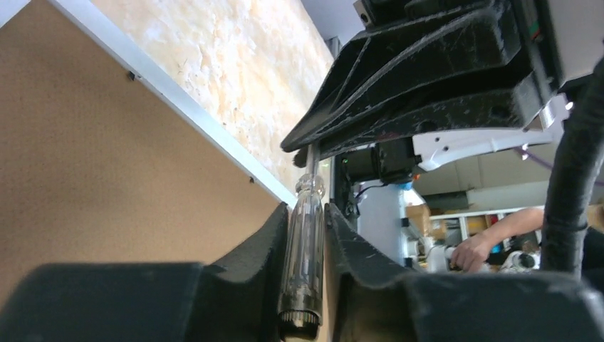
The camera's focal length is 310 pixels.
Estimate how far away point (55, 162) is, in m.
0.16
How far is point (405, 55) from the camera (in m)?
0.13
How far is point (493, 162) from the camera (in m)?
4.45
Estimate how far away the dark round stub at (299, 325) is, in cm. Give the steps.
True span ≈ 1.2 cm
Opposite edges: (279, 325), (318, 325)
Span in the image = 318 − 279 = 39 px
Distance from the camera = focal length × true span ÷ span in the image = 310 × 1.2 ÷ 39 = 9.5 cm
